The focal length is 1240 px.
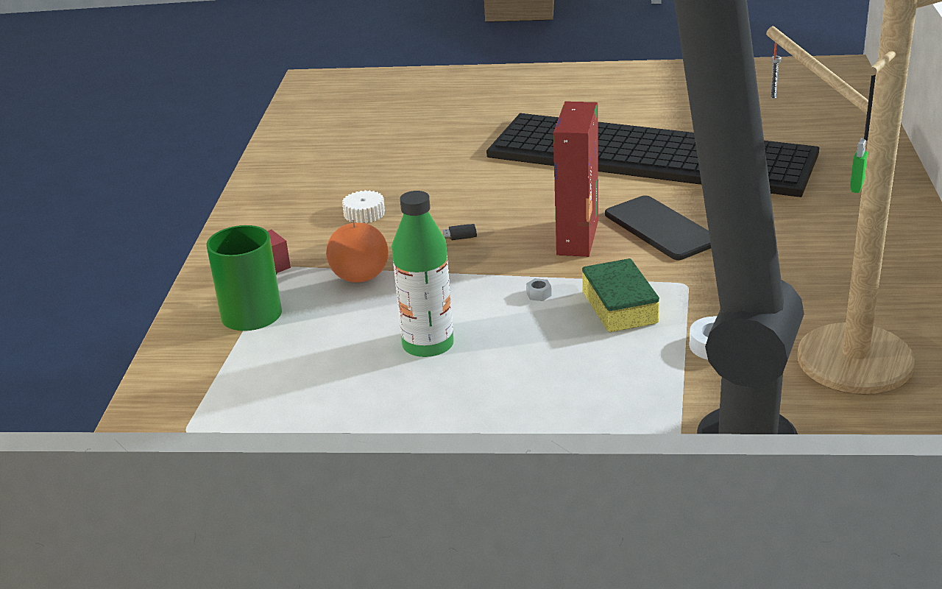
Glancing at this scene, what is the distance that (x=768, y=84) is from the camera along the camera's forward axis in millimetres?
1900

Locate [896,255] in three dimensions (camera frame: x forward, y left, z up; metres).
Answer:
(1.452, -0.497, 0.045)

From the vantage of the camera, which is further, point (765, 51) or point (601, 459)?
point (765, 51)

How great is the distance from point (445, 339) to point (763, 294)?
40.4cm

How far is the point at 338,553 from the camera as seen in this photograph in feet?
2.75

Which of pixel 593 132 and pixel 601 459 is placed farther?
pixel 593 132

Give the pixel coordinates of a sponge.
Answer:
[620,295]

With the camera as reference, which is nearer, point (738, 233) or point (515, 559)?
point (515, 559)

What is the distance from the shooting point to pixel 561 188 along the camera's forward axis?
144.8cm

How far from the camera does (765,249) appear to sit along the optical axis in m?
1.02

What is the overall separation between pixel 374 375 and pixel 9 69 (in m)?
3.37

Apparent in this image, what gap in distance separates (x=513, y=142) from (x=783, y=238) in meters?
0.42

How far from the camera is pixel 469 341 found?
53.18 inches

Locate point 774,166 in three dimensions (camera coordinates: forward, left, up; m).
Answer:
(1.633, -0.400, 0.168)

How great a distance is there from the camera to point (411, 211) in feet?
4.11

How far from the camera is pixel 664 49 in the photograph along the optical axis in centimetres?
402.0

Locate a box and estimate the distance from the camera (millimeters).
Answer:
(576,178), 1438 millimeters

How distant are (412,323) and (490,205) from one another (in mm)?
349

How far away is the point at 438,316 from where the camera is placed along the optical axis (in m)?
1.31
